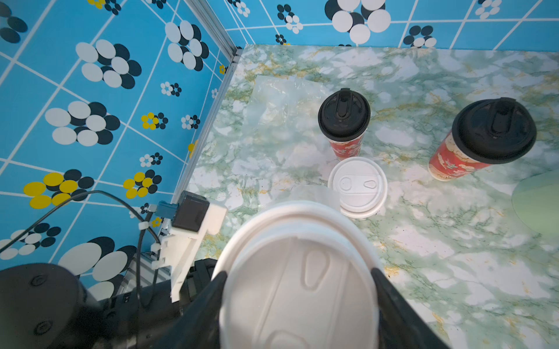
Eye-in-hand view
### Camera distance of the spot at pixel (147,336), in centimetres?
17.8 centimetres

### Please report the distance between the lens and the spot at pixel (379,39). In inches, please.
21.0 inches

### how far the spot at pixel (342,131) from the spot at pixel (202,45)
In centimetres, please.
56.7 centimetres

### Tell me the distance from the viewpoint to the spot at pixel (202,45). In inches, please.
24.4 inches

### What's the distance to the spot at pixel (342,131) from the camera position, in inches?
12.9 inches

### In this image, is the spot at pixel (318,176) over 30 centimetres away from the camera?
Yes

